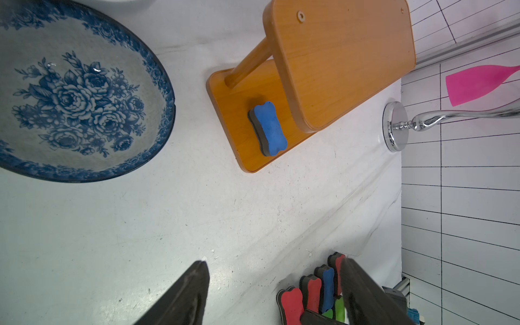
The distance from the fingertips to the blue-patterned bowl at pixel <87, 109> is 20.2cm.
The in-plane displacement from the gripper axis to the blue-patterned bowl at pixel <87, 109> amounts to 16.4cm left and 5.5cm up.
